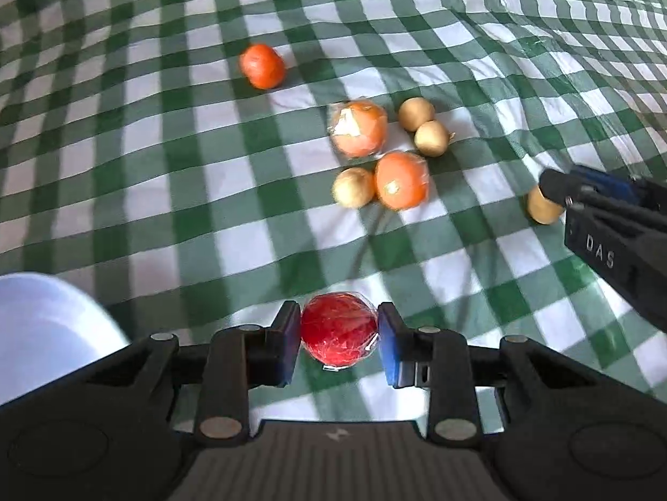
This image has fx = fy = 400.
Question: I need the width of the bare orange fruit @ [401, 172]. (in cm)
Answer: Close to 3.3 cm.

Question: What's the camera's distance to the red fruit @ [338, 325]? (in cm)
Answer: That's 13.9 cm.

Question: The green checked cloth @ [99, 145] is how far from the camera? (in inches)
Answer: It's roughly 10.5 in from the lens.

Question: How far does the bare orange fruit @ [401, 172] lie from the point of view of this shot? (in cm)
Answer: I'd estimate 24.0 cm.

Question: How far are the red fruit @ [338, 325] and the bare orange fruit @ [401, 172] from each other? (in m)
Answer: Straight line: 0.126 m.

